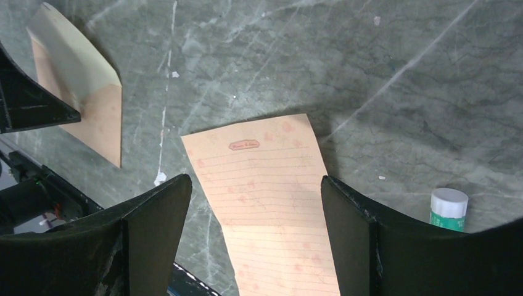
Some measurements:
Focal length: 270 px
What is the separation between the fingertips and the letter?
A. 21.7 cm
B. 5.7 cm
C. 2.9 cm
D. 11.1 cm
D
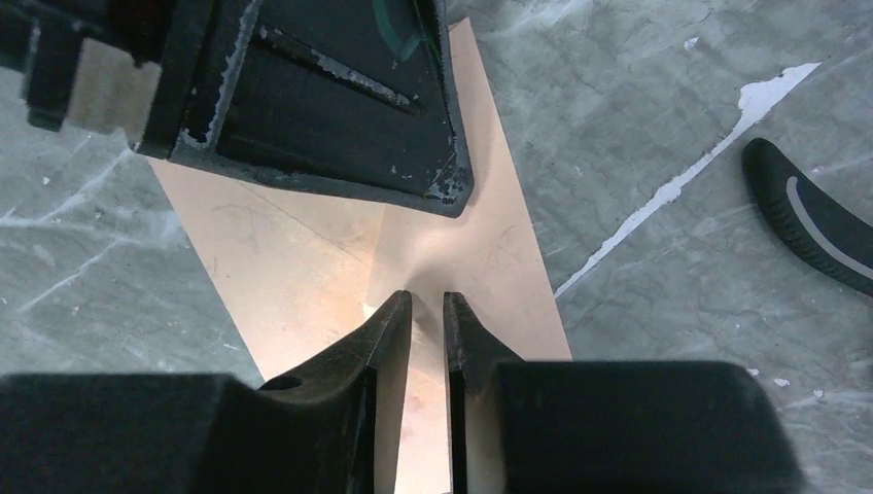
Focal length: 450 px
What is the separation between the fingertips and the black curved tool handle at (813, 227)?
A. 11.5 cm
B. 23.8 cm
A
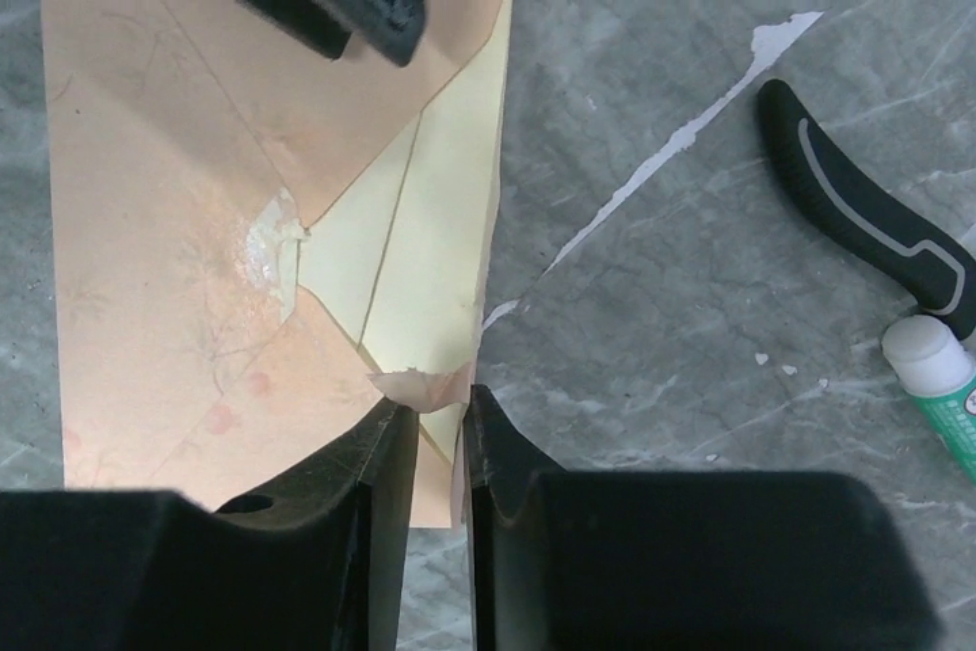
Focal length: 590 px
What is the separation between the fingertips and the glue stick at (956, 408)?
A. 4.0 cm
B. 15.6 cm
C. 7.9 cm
B
